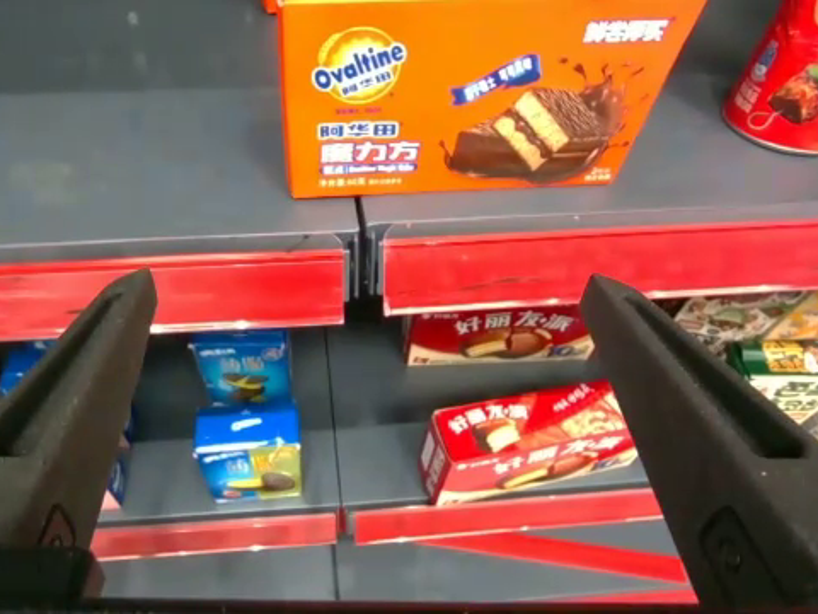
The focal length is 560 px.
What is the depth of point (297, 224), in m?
0.30
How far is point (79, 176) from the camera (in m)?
0.31
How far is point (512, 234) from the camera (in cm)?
29.5
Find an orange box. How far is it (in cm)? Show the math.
Position in the image: (489, 69)
Opposite edges: (282, 98), (655, 98)
Apparent size = 655 - 282 = 373 px
Real size ~ 17.5 cm
Depth = focal length * real size / apparent size = 560 * 17.5 / 373 = 26.3 cm
